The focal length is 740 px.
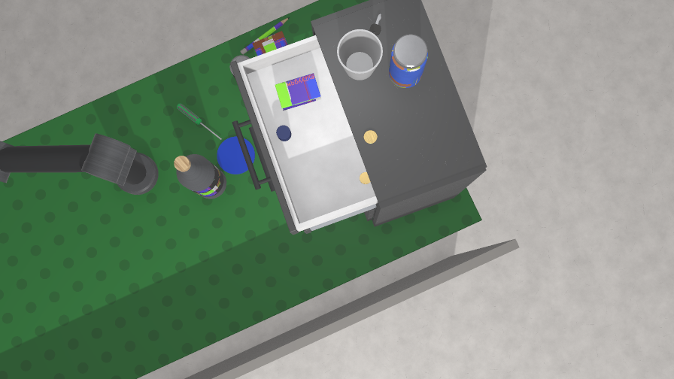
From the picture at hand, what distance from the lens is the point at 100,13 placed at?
9.005 ft

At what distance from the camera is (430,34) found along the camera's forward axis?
135.1 cm

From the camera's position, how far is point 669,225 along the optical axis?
2.597 metres

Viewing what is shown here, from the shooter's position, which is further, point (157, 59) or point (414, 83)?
point (157, 59)

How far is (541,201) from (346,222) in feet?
3.655

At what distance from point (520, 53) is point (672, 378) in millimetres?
1248

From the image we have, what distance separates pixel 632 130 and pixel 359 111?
165.3cm

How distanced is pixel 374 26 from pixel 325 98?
17.0cm

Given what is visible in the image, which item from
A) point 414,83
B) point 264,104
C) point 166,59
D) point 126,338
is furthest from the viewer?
point 166,59

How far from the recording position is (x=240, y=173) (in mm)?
1768

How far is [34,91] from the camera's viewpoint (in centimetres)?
271.4

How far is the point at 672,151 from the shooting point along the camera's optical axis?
2.629 m

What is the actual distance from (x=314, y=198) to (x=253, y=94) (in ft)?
0.745

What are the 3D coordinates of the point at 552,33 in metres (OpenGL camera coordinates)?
(0.782, 0.566, -2.693)

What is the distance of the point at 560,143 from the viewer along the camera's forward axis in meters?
2.643

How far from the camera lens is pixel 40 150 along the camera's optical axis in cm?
154.8

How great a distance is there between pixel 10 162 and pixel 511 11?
1848 millimetres

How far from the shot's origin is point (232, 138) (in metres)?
1.779

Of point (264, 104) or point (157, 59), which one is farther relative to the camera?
point (157, 59)

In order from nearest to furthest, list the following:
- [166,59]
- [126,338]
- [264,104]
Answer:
[264,104], [126,338], [166,59]

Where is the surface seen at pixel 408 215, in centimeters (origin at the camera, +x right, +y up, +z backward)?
(16.9, -6.1, -175.0)

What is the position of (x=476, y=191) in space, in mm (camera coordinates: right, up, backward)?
(494, -7, -2629)
